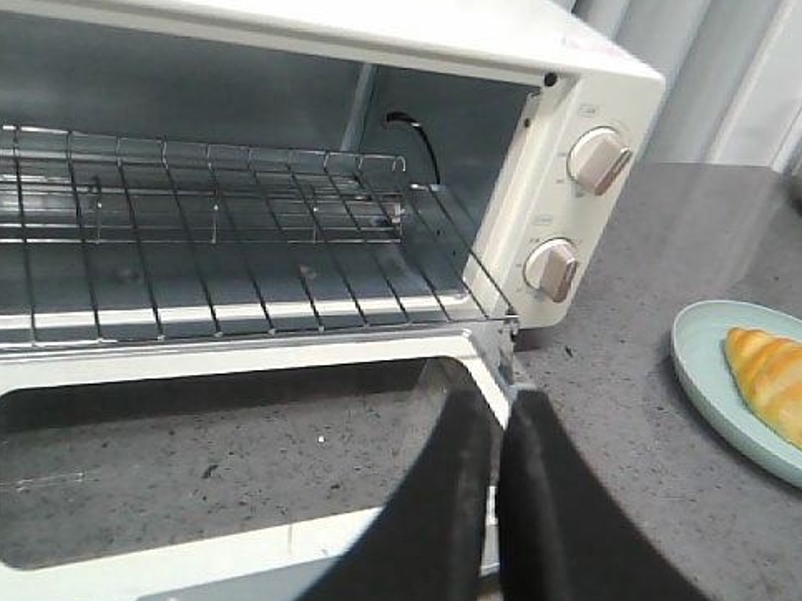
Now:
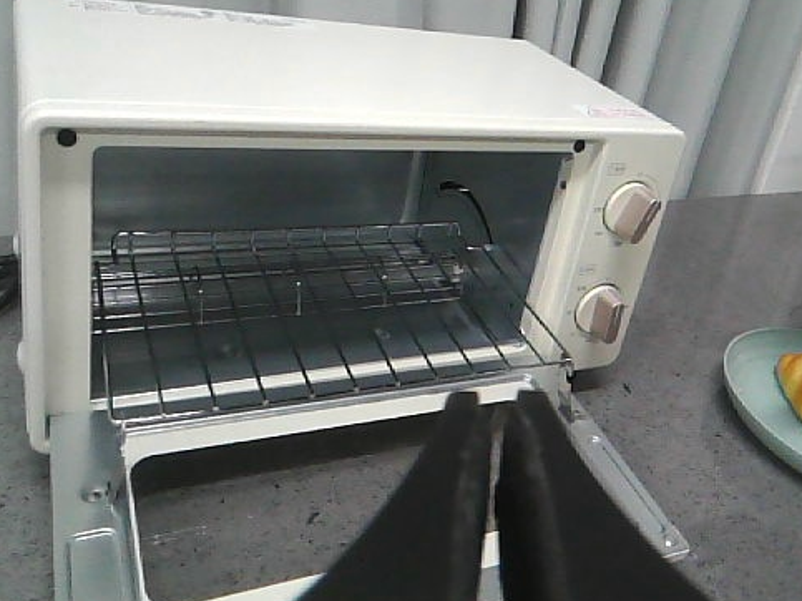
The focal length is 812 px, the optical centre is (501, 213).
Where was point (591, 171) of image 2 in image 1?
[560, 111]
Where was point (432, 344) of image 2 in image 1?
[364, 288]
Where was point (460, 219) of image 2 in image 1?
[407, 154]
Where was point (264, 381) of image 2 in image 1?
[164, 313]
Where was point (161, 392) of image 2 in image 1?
[36, 316]
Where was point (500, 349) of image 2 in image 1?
[440, 299]
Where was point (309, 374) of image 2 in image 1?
[218, 310]
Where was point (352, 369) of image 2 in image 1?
[269, 308]
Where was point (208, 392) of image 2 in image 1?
[95, 321]
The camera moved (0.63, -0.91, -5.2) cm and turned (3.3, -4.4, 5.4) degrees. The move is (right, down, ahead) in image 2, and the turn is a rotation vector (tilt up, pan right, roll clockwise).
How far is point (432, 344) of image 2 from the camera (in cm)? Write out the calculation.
Same point in image 1: (364, 288)
Lens distortion: small
Without the rotation = (364, 288) rotated by (-3.3, 4.4, -5.4) degrees = (436, 344)
Parallax in x = 436 - 432 = 4 px, too small to triangulate
Estimated depth ≈ 53.0 cm
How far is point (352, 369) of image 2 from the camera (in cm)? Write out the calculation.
Same point in image 1: (269, 308)
Lens distortion: small
Without the rotation = (269, 308) rotated by (-3.3, 4.4, -5.4) degrees = (345, 372)
Parallax in x = 345 - 352 = -7 px, too small to triangulate
Estimated depth ≈ 48.6 cm
